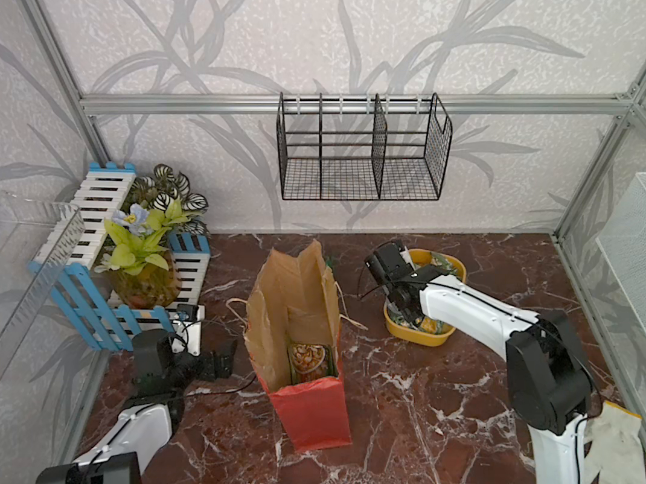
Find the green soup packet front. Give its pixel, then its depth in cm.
(310, 361), 95.9 cm
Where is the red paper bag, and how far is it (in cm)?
(296, 322), 102.1 cm
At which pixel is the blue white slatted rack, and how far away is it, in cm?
(66, 269), 79.3 cm
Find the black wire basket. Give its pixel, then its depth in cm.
(329, 148), 108.1 cm
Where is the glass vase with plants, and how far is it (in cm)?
(160, 200), 90.0 cm
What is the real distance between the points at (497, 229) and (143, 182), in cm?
94.6
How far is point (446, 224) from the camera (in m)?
1.272
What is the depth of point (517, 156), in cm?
110.2
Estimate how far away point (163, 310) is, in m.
0.872
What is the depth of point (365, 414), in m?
0.912
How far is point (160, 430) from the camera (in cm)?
61.2
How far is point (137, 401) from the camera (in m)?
0.669
